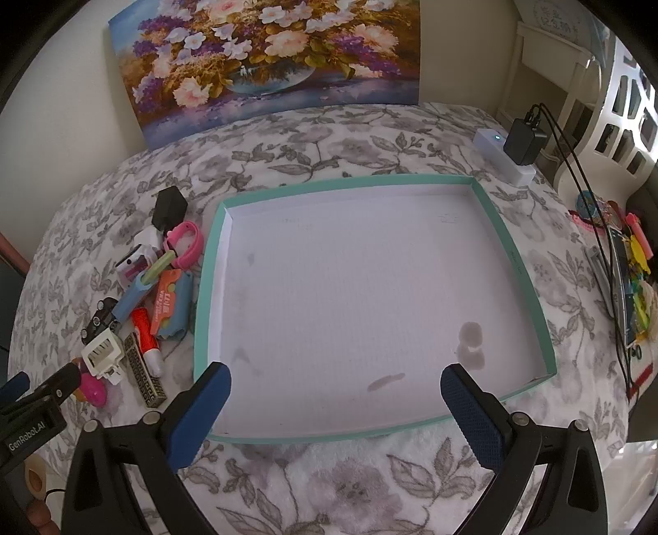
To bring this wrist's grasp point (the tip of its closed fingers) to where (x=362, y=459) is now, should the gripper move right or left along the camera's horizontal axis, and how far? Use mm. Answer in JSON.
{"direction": "right", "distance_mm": 21}

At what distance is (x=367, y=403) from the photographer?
180 millimetres

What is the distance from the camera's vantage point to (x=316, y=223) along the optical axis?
0.256 metres

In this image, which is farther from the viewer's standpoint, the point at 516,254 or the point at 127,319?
the point at 127,319

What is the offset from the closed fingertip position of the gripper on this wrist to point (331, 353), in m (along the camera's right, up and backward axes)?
(-0.003, -0.015, -0.070)

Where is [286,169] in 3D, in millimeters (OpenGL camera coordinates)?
(-63, 159, -303)

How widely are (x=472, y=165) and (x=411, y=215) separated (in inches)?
6.52

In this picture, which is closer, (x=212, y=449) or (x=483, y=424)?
(x=483, y=424)

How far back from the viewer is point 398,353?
19.5cm

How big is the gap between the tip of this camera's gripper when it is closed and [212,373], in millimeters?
63

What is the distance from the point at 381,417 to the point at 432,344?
0.072m

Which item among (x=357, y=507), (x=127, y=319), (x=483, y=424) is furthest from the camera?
(x=127, y=319)

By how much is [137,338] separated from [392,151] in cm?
39.6

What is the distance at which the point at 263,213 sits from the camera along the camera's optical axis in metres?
0.267

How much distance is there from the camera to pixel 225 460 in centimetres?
16.2

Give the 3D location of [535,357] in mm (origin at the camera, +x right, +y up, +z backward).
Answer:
(190, -63, -176)

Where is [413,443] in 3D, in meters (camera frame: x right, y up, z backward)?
(0.062, -0.119, -0.163)

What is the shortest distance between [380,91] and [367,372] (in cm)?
48.4

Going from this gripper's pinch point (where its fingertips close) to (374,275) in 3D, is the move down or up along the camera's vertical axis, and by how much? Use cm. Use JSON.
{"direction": "up", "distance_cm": 4.9}

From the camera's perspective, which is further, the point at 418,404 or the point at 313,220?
the point at 313,220

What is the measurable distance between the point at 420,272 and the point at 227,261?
192mm

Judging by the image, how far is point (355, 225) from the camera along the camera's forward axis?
0.252 metres

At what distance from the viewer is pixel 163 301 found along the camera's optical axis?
0.208 m

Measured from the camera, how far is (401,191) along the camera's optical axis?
0.263 metres

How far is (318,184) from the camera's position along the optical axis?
0.813 feet

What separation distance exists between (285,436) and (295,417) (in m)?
0.019

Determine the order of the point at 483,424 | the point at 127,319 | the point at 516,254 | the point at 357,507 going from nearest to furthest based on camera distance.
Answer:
the point at 483,424 → the point at 357,507 → the point at 516,254 → the point at 127,319
